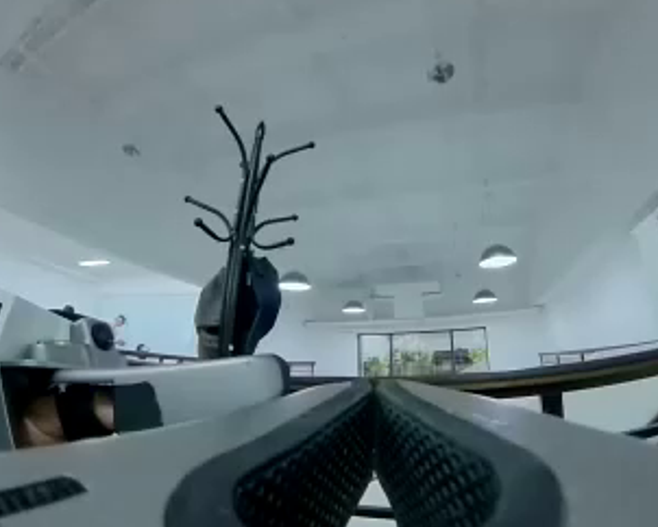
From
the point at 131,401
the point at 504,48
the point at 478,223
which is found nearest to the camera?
the point at 131,401

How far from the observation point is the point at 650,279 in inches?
114.46

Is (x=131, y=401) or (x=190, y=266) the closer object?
(x=131, y=401)

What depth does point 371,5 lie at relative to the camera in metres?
2.475

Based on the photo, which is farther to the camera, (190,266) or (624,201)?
(190,266)

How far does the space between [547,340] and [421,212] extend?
4855mm

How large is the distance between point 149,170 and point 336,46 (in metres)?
3.797

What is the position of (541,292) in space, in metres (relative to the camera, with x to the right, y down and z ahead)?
(5.119, 0.847, 7.102)

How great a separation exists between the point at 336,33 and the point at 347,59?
34.1 centimetres

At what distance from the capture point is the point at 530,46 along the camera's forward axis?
2.614m

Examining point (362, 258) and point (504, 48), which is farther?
point (362, 258)

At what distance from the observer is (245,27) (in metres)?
2.774

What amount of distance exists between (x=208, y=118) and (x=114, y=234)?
4705 mm

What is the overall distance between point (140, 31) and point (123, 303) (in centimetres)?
743.9

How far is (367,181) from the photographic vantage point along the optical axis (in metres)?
5.123

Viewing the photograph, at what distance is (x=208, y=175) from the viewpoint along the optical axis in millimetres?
5136

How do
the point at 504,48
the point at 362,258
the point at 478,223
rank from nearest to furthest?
the point at 504,48, the point at 478,223, the point at 362,258

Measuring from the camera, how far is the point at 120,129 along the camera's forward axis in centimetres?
417.9

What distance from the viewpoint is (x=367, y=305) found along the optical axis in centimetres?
846.1

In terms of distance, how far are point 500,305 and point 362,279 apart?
364.6 centimetres

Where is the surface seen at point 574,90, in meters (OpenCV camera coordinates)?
(2.972, -2.057, 3.010)

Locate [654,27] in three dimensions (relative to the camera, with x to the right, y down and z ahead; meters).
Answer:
(2.678, -1.891, 1.513)

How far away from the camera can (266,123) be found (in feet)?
13.312
